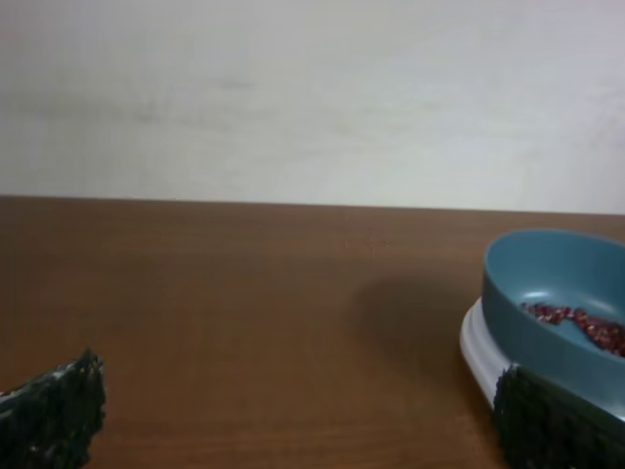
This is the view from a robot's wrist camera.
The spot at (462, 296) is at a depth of 0.46 meters.
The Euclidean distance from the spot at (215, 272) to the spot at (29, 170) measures 0.34 meters.
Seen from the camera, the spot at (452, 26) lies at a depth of 0.55 meters.
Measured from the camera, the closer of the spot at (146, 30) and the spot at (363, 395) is the spot at (363, 395).
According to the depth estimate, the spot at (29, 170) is 0.59 meters from the camera.
